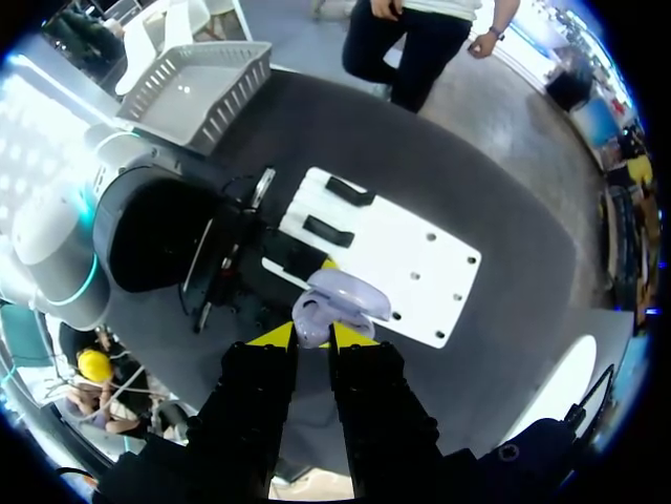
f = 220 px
Between the surface at (x=316, y=145) and the surface at (x=218, y=203), which is nearer the lens? Reply in plain English. Of the surface at (x=218, y=203) and the surface at (x=316, y=145), the shallower in depth is the surface at (x=218, y=203).
Does the gap between the lens and the surface at (x=273, y=207) exceed 500 mm? Return a boolean. false
the depth at the surface at (x=478, y=186)? Reply in plain English. The surface at (x=478, y=186) has a depth from the camera of 292 mm.
For this photo, is the surface at (x=340, y=242) or the surface at (x=180, y=135) closer to the camera? Reply in plain English. From the camera's viewpoint, the closer of the surface at (x=340, y=242) and the surface at (x=180, y=135) is the surface at (x=340, y=242).
Calculate the distance from the surface at (x=218, y=203) to the surface at (x=478, y=186). Reply in plain English. The real-world distance between the surface at (x=218, y=203) and the surface at (x=478, y=186) is approximately 369 mm.
What is the Euclidean distance between the surface at (x=180, y=135) and the surface at (x=340, y=242)? Reply in plain English. The estimated distance from the surface at (x=340, y=242) to the surface at (x=180, y=135) is 369 mm.
the depth at the surface at (x=408, y=173)? Reply in plain English. The distance from the camera to the surface at (x=408, y=173) is 300 mm.
